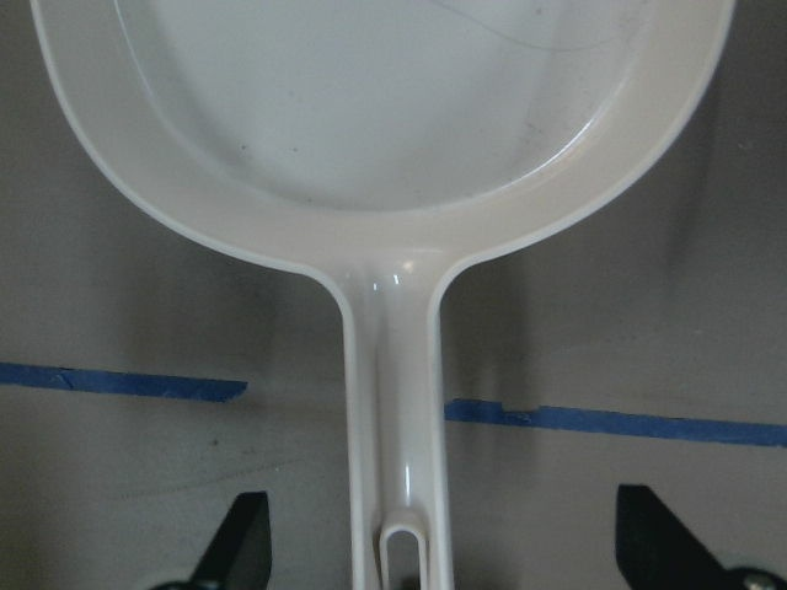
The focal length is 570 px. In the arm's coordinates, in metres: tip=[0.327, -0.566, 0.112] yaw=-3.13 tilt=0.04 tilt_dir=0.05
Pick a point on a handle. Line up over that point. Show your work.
Handle: at (389, 306)
Spot straight below the gripper: (434, 440)
Offset right in the picture ~ -0.015 m
Offset up in the picture ~ 0.048 m
Picture right, in the arm's axes = (cos(yaw), sin(yaw)) = (cos(-3.13), sin(-3.13)) = (-1.000, -0.012)
Picture up, in the arm's axes = (-sin(yaw), cos(yaw)) = (0.012, -1.000)
Move = offset right * picture right + offset up * picture up = -0.015 * (-1.000, -0.012) + 0.048 * (0.012, -1.000) = (0.016, -0.048) m
Goal = tip + move = (0.327, -0.566) + (0.016, -0.048) = (0.343, -0.614) m
Length of the move = sqrt(0.016**2 + (-0.048)**2) = 0.051 m
Lined up before moving (within 0.02 m)? 0.051 >= 0.02, so no
